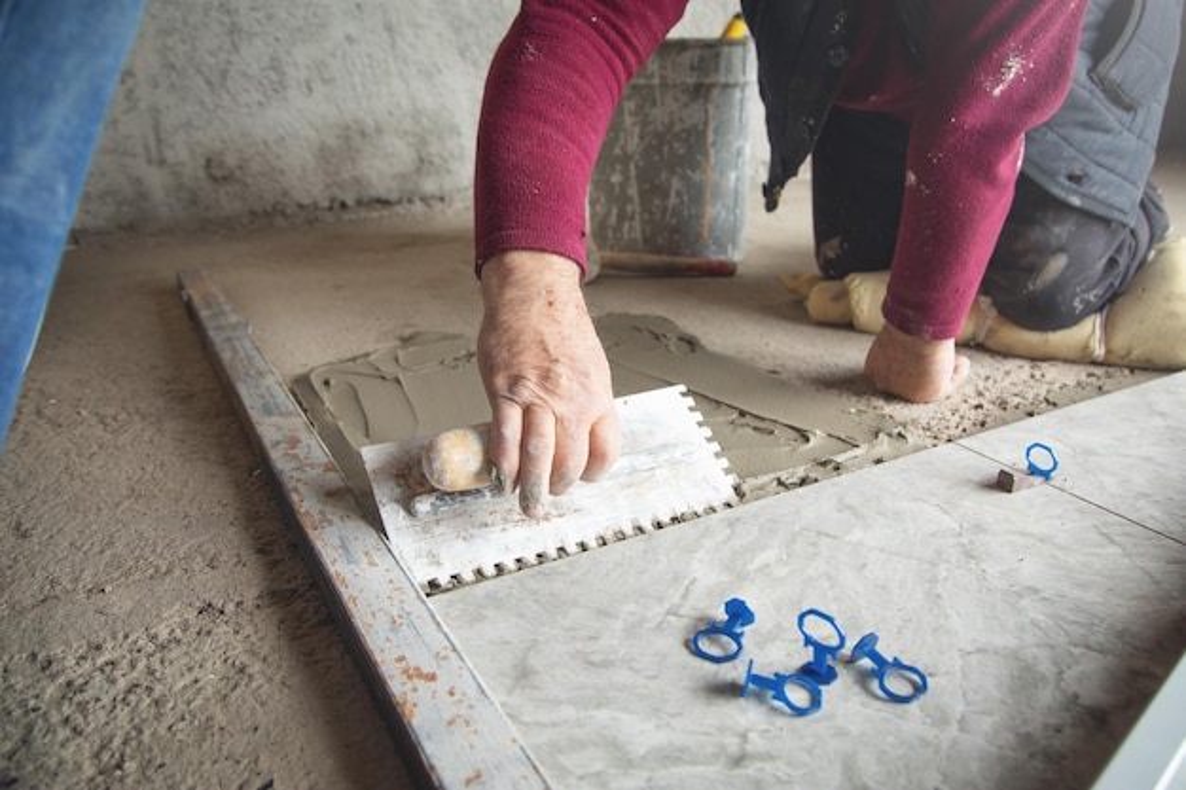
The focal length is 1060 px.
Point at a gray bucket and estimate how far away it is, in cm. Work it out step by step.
Pixel: (679, 156)
Edges: (650, 252), (711, 40)
Apparent size = sqrt((711 - 650)^2 + (252 - 40)^2) = 221 px
Real size: about 29.4 cm
Depth = focal length * real size / apparent size = 1060 * 29.4 / 221 = 141.0 cm
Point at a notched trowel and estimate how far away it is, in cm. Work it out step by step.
Pixel: (571, 520)
Edges: (389, 535), (726, 463)
Apparent size = sqrt((726 - 389)^2 + (535 - 463)^2) = 345 px
Real size: about 25.3 cm
Depth = focal length * real size / apparent size = 1060 * 25.3 / 345 = 77.7 cm
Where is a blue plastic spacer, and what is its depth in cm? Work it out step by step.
Pixel: (781, 690)
Edges: (745, 675), (823, 701)
Apparent size = sqrt((823 - 745)^2 + (701 - 675)^2) = 82 px
Real size: about 5.0 cm
Depth = focal length * real size / apparent size = 1060 * 5.0 / 82 = 64.6 cm
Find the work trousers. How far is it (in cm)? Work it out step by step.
Pixel: (1027, 249)
Edges: (811, 177), (1130, 275)
Apparent size = sqrt((1130 - 811)^2 + (275 - 177)^2) = 334 px
Real size: about 33.9 cm
Depth = focal length * real size / apparent size = 1060 * 33.9 / 334 = 107.6 cm
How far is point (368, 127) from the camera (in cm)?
180.7
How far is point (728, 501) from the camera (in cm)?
82.7
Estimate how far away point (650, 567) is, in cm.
75.5
